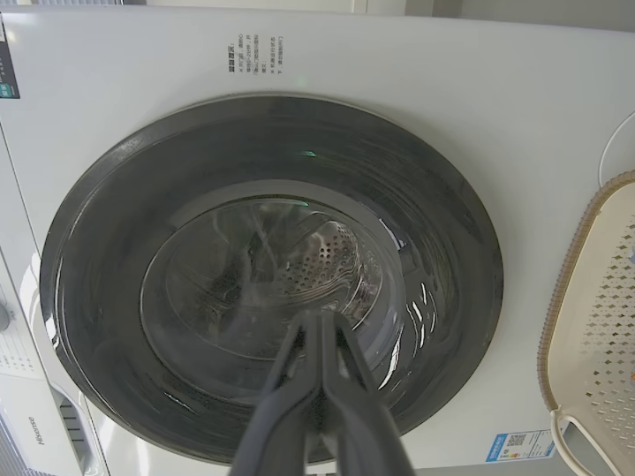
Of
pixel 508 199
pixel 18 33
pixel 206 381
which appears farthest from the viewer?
pixel 206 381

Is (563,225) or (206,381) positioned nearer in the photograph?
(563,225)

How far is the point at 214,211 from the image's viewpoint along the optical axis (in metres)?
0.414

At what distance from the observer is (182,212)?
39.8cm

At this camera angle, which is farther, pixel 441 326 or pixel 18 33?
pixel 441 326

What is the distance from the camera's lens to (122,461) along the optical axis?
0.574 metres

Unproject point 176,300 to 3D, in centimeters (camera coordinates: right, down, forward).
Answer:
(-16.1, 7.2, 48.6)

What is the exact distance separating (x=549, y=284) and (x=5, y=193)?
0.570 m

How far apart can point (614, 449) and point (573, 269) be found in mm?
186

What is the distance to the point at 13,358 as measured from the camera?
0.479 m

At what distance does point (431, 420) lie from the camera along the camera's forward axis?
57.5 cm

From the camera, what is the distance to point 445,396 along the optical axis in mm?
512

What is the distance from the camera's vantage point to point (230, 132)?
1.096ft

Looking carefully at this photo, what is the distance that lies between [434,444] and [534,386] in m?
0.160

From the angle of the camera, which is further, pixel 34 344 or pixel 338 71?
pixel 34 344

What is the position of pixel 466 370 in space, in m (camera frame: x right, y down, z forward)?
(0.171, 0.153, 0.494)

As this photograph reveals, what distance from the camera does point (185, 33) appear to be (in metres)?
0.341

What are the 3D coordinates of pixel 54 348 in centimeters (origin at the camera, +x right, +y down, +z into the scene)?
(-30.0, 12.6, 47.7)

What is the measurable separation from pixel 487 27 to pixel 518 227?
199 millimetres

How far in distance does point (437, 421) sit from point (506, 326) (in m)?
0.170

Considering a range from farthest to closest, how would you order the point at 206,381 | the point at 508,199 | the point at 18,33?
1. the point at 206,381
2. the point at 508,199
3. the point at 18,33

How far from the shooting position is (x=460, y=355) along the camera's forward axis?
0.481 m

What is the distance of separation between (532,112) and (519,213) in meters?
0.101
